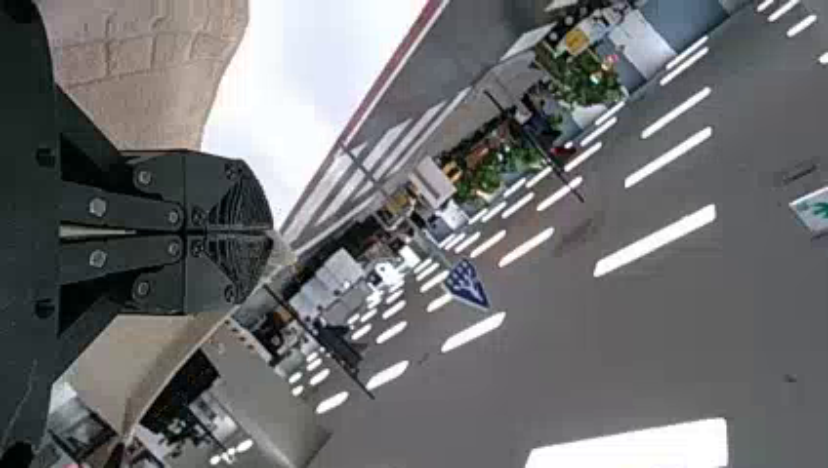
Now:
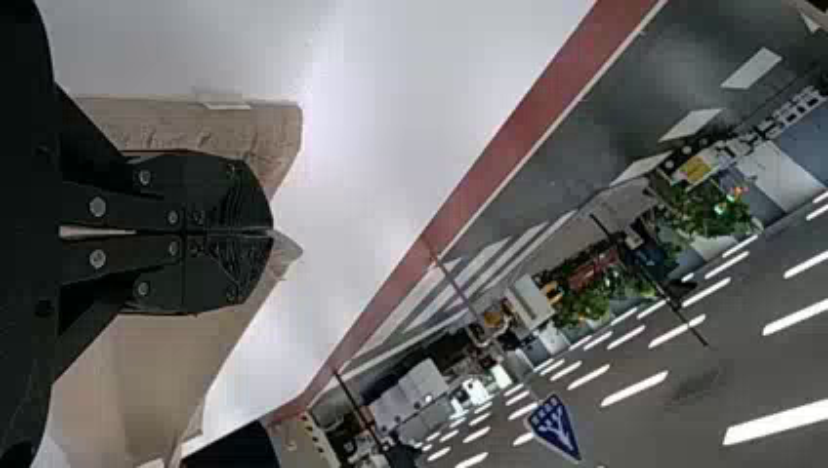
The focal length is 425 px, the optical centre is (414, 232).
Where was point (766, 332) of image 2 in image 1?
[628, 184]
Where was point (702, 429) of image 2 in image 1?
[579, 267]
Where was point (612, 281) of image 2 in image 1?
[504, 156]
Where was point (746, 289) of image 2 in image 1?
[614, 150]
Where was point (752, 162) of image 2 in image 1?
[622, 32]
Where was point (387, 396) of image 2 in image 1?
[307, 289]
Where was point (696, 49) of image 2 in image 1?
out of view
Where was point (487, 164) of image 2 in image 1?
hidden
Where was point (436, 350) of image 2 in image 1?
[347, 239]
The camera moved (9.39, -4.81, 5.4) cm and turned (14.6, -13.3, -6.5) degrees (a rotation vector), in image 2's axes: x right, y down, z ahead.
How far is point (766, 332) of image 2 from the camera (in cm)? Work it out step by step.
Same point in image 1: (628, 184)
Lens distortion: small
Without the rotation = (628, 184) rotated by (-14.6, 13.3, 6.5) degrees = (773, 330)
Shift in x = 773 - 766 = 7 px, too small to triangulate
Estimated depth: about 517.3 cm
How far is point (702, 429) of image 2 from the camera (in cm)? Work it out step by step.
Same point in image 1: (579, 267)
Lens distortion: small
Without the rotation = (579, 267) rotated by (-14.6, 13.3, 6.5) degrees = (710, 424)
Shift in x = 710 - 702 = 8 px, too small to triangulate
Estimated depth: about 406.9 cm
